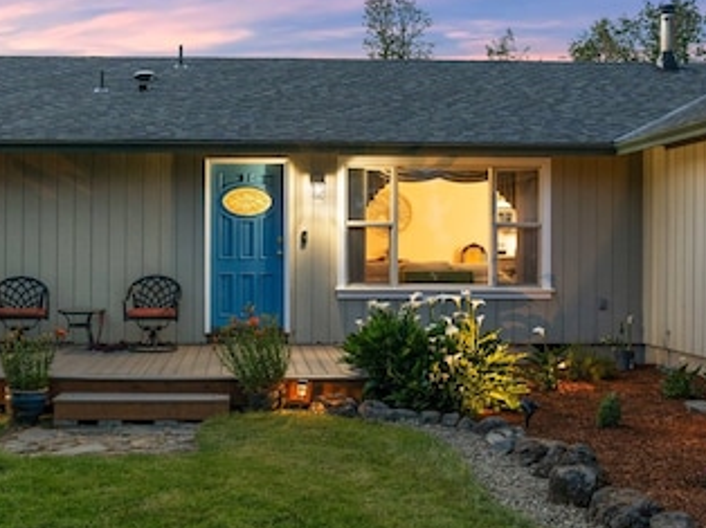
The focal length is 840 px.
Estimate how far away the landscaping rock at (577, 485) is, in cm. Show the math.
Endpoints: (547, 485), (600, 485)
Physical size ≈ 28.2 cm
Size in pixels = 600 - 547 = 53 px
Distance = focal length · physical size / size in pixels = 840 · 28.2 / 53 = 446.9 cm
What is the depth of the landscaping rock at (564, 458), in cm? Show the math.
Endpoints: (532, 467), (595, 454)
Physical size ≈ 37.6 cm
Size in pixels = √((595 - 532)² + (467 - 454)²) = 64 px
Distance = focal length · physical size / size in pixels = 840 · 37.6 / 64 = 493.5 cm
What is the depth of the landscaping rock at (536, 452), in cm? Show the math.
Endpoints: (514, 452), (561, 457)
Physical size ≈ 29.3 cm
Size in pixels = √((561 - 514)² + (457 - 452)²) = 47 px
Distance = focal length · physical size / size in pixels = 840 · 29.3 / 47 = 523.7 cm
